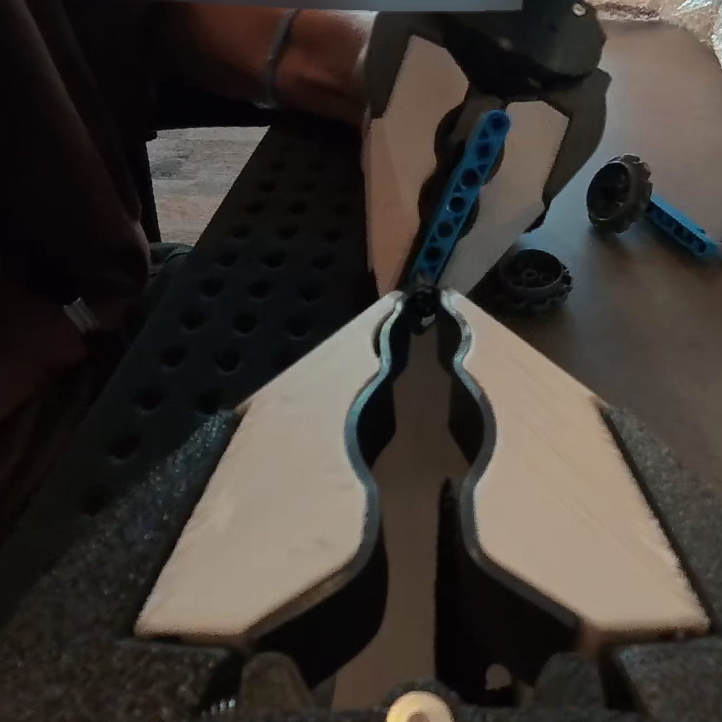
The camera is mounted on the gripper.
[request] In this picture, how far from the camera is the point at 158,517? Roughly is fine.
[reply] 8 centimeters
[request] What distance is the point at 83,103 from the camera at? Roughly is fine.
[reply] 37 centimeters
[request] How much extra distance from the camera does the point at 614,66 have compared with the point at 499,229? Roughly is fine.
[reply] 25 centimeters
